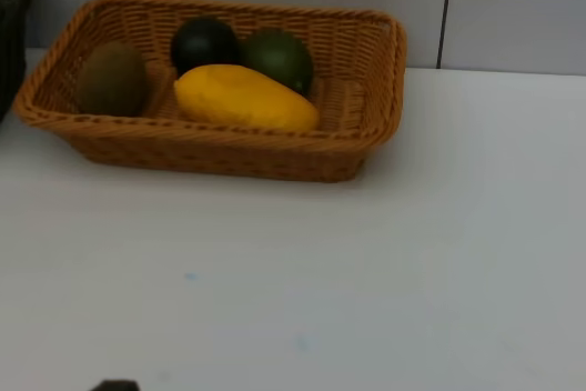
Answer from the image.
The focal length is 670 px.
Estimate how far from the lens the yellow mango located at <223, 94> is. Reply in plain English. The yellow mango located at <223, 94> appears at a camera distance of 53.8 cm.
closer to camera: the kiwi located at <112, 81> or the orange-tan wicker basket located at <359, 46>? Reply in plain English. When the kiwi located at <112, 81> and the orange-tan wicker basket located at <359, 46> are compared by distance to the camera, the closer is the kiwi.
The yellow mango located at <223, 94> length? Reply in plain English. Physically, the yellow mango located at <223, 94> is about 11.2 cm in length.
